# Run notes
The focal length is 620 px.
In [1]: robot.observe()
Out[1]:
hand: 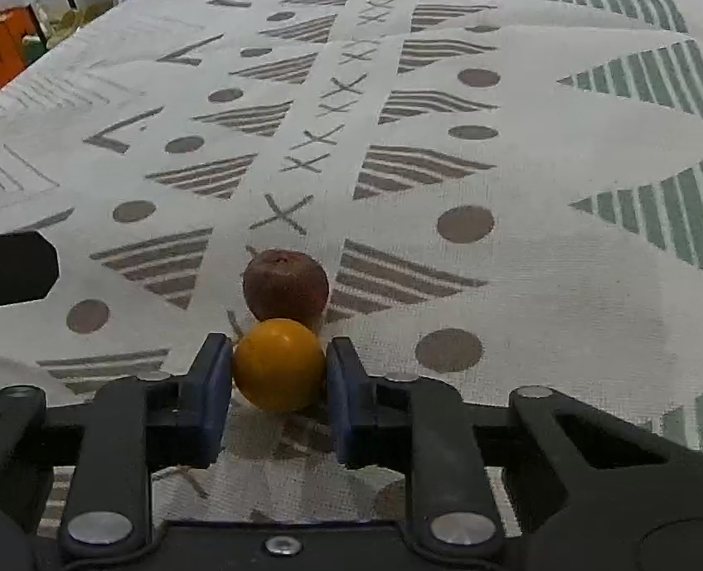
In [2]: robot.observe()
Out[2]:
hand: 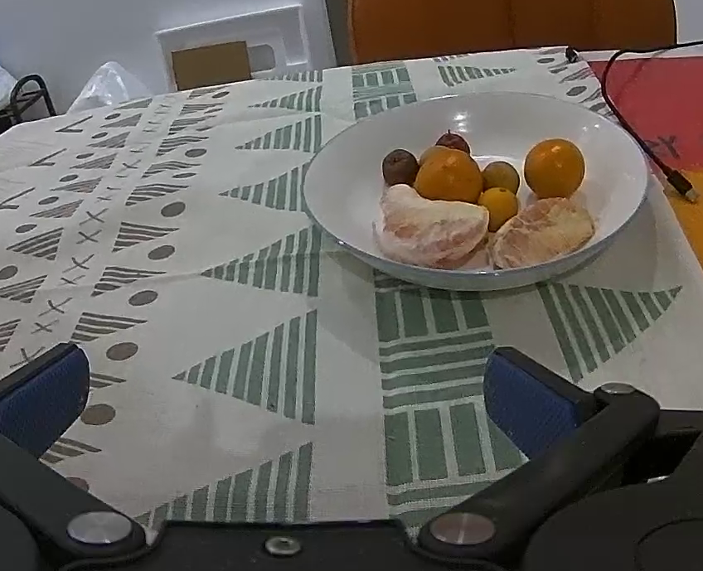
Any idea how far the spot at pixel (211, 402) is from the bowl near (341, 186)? My estimate is 160 millimeters.
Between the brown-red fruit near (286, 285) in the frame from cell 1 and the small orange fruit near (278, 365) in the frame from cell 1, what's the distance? I'd say 42 millimeters.
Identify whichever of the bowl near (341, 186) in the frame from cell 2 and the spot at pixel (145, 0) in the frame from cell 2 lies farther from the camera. The spot at pixel (145, 0) in the frame from cell 2 is more distant.
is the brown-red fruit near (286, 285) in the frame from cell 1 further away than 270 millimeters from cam no
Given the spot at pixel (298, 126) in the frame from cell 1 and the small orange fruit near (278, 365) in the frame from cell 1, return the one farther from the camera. The spot at pixel (298, 126) in the frame from cell 1 is deeper.
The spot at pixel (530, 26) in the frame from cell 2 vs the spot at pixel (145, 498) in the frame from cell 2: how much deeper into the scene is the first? By about 566 millimeters.
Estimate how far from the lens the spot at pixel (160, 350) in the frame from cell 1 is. Its depth is about 188 millimeters.
